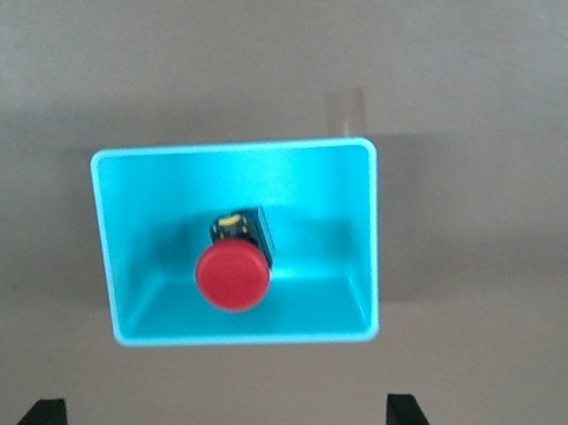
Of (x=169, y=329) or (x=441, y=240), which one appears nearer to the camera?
(x=169, y=329)

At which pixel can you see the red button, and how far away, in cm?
(233, 279), 27.5 cm

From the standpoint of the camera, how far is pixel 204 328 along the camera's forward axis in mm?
305

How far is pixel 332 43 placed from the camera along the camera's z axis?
1.052 ft

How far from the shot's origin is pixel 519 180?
339 mm

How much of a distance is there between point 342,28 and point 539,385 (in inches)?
10.69

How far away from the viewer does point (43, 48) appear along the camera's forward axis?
0.324 metres

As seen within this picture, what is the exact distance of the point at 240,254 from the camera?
0.892 ft

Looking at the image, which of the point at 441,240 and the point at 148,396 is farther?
the point at 148,396

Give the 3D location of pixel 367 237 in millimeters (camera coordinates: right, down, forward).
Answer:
(44, 13, 288)

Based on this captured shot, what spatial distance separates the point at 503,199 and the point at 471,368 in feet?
0.388

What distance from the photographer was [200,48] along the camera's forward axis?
32.2 cm

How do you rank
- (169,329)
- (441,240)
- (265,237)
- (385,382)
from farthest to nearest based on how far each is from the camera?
(385,382) > (441,240) > (265,237) > (169,329)

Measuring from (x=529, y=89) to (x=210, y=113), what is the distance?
7.58 inches

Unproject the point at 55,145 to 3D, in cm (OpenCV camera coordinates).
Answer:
(-14.6, -4.3, 33.9)

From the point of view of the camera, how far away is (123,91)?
330mm

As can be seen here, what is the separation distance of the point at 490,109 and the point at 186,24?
19.0 cm

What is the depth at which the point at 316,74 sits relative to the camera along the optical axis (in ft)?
1.067
